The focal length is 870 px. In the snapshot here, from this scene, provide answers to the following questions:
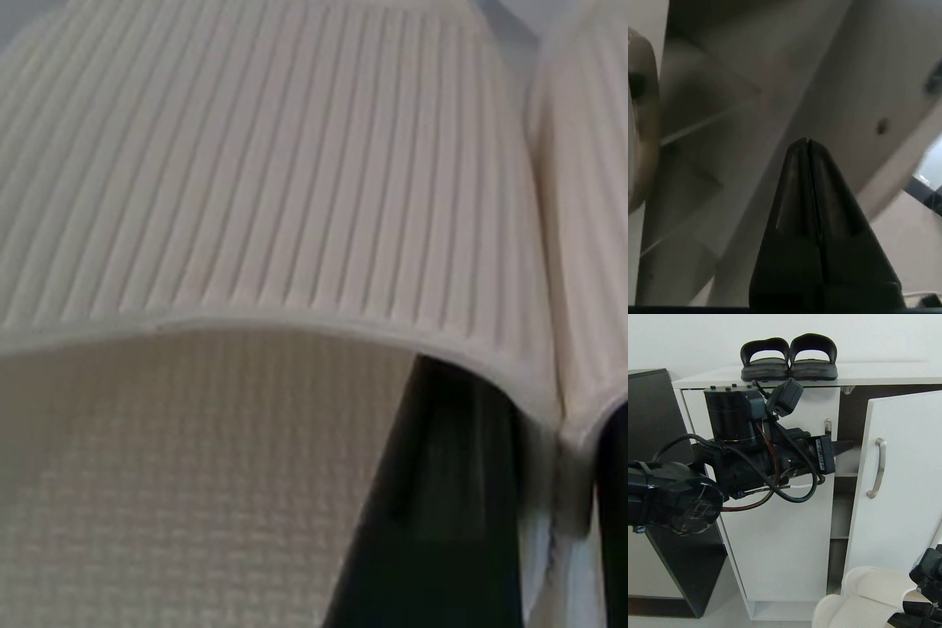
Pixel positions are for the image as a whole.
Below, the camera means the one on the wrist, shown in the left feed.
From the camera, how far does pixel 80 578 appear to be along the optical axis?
0.145 m

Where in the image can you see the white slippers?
(226,162)

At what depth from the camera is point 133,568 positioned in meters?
0.144

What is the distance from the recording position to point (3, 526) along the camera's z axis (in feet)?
0.488

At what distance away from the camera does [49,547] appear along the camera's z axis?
14.8 cm

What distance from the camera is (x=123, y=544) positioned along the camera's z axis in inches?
5.81
